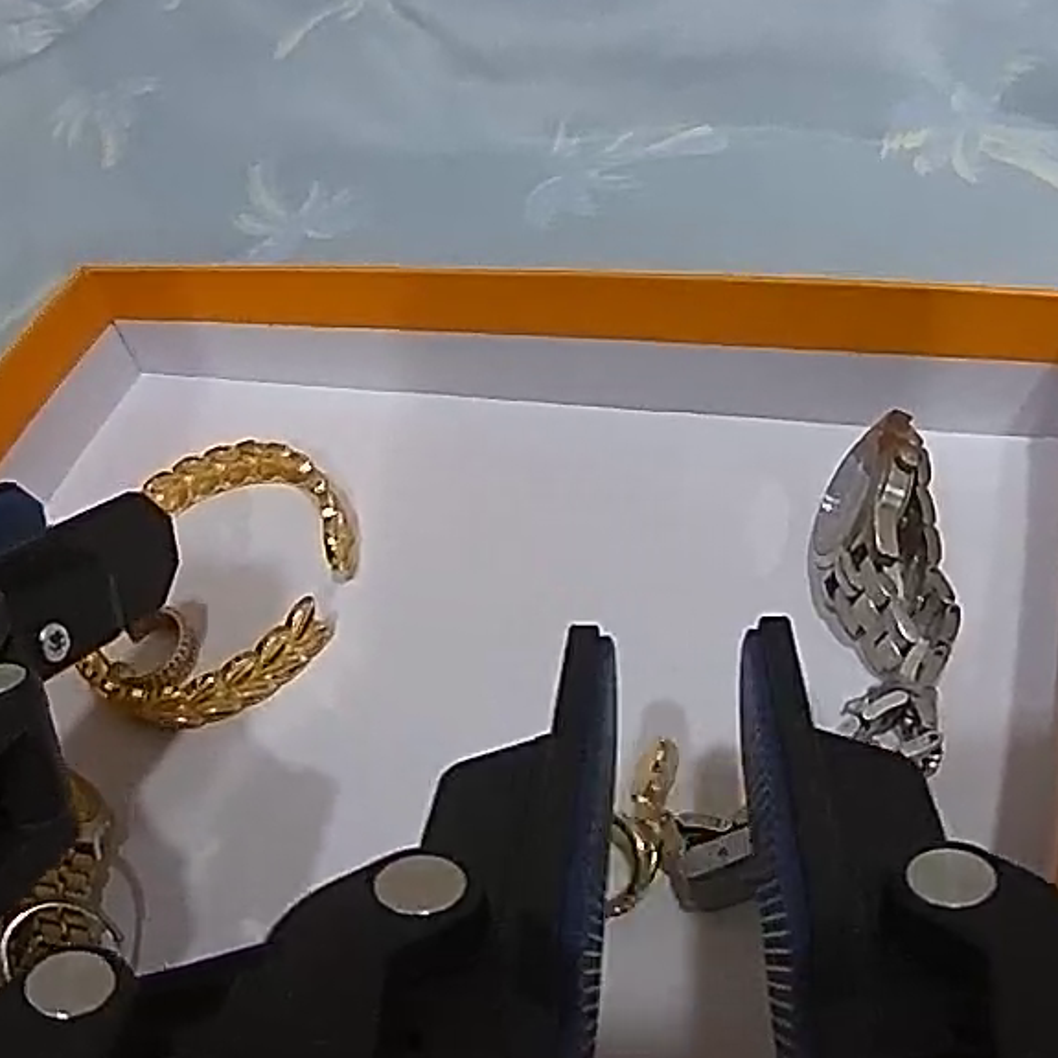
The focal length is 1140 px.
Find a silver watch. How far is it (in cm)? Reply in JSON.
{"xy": [873, 554], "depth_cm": 15.9}
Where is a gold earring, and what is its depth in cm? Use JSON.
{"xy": [168, 694], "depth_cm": 17.1}
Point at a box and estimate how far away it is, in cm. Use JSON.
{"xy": [547, 453], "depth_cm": 20.1}
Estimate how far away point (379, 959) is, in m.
0.07
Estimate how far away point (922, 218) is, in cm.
23.1
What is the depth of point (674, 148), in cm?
26.1
